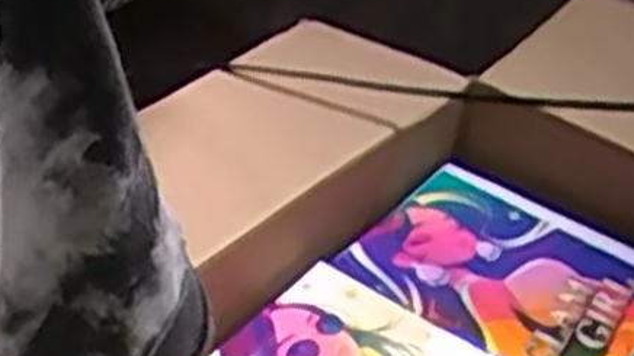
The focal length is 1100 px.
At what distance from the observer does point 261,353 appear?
0.689 m

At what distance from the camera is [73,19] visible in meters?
0.238

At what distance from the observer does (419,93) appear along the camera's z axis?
2.549 feet

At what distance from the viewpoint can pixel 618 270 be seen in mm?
771

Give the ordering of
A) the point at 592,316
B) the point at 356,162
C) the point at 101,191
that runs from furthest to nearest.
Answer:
the point at 356,162 → the point at 592,316 → the point at 101,191

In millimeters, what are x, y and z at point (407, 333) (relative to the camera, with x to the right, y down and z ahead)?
(58, 99, 694)

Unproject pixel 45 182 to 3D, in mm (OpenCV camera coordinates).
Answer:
(-62, 1, 249)

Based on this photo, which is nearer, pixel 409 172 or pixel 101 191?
pixel 101 191

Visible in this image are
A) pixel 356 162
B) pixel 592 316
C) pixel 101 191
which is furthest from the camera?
pixel 356 162

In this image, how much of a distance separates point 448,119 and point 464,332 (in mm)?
161

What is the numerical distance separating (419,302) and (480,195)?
0.432 feet

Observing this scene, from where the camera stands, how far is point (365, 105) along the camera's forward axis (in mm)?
799

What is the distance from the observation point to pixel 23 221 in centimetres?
24.6

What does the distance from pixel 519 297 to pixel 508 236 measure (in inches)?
2.40

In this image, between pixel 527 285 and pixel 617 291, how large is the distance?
60 mm

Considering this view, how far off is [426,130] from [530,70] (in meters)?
0.311

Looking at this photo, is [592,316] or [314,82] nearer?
[592,316]

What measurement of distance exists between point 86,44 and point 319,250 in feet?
1.812

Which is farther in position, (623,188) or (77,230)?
(623,188)

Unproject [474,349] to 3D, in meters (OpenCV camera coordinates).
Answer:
(0.099, 0.108, 0.686)

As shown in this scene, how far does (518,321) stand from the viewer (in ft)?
2.352

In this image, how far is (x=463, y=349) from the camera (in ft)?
2.242

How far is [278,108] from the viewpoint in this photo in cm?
82.6
